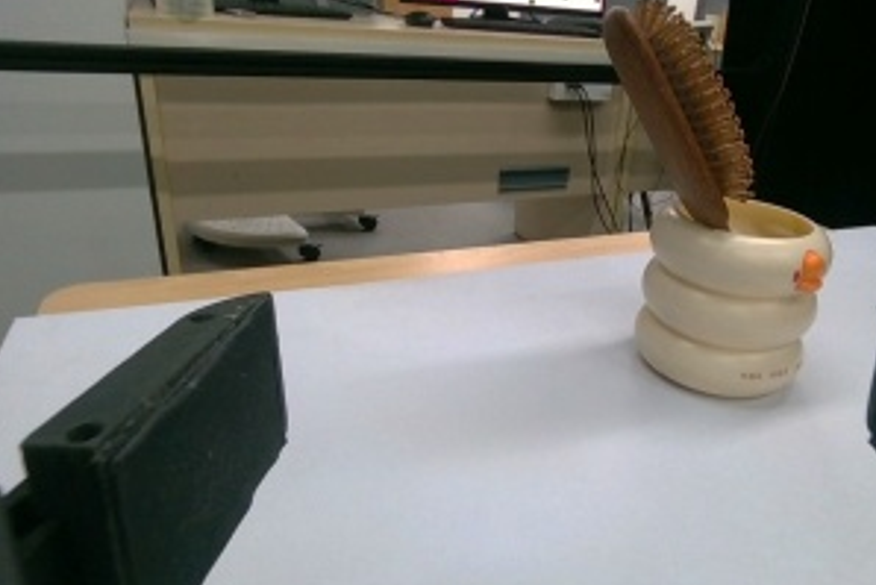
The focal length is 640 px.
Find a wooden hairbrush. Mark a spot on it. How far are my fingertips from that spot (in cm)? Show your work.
Where the fingertips would meet: at (561, 321), depth ≈ 11.4 cm
Wooden hairbrush: at (668, 77), depth ≈ 31.7 cm
Forward = object depth - fingertip depth = 31.7 - 11.4 = 20.3 cm
Right of the fingertips ≈ 7.1 cm
Down from the fingertips ≈ -10.8 cm
Straight-line distance = √(forward² + right² + down²) = √(20.3² + 7.1² + (-10.8)²) = 24.1 cm
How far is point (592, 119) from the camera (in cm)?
170.2
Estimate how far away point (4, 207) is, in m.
1.220
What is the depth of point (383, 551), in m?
0.255
